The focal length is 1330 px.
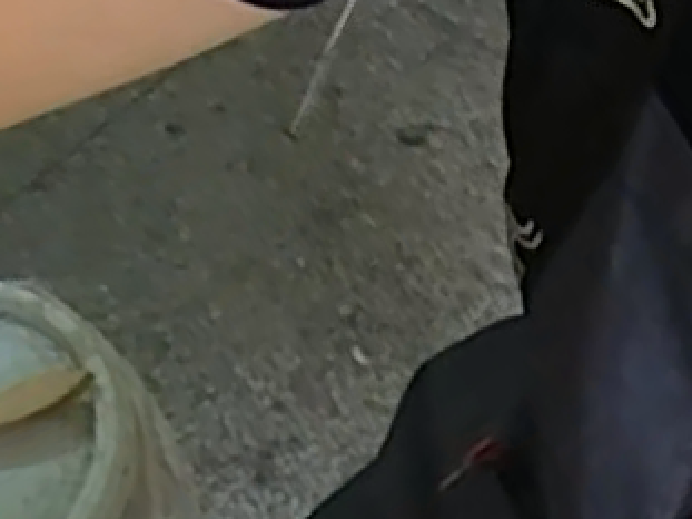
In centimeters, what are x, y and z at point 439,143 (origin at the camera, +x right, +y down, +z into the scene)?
(10.7, -13.3, 153.7)

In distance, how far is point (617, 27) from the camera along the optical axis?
0.891 feet

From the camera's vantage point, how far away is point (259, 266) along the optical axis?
4.769ft

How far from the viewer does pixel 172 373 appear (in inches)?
53.49

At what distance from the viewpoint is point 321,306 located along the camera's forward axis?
4.831 feet

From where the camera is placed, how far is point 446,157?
1.500 metres

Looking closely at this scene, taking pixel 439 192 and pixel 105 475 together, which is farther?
pixel 439 192

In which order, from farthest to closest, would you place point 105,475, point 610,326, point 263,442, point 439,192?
1. point 439,192
2. point 263,442
3. point 105,475
4. point 610,326

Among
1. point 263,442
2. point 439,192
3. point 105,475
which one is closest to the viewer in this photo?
point 105,475

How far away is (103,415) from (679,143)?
0.610m

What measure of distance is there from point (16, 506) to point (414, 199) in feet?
2.448

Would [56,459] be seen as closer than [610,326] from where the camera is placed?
No

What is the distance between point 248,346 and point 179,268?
16.0 cm

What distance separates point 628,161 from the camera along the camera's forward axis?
280 millimetres

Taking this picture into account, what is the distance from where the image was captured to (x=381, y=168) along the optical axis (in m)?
1.595

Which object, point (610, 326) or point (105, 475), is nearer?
point (610, 326)

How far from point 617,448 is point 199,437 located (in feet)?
3.409

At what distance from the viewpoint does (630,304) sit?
0.291 meters

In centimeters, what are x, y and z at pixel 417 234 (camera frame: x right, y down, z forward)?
(7.5, -2.6, 142.4)

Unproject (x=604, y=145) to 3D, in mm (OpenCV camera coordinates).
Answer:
(56, -24, 290)

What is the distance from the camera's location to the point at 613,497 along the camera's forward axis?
319mm

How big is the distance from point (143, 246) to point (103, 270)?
0.052 m

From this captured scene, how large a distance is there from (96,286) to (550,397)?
1163mm
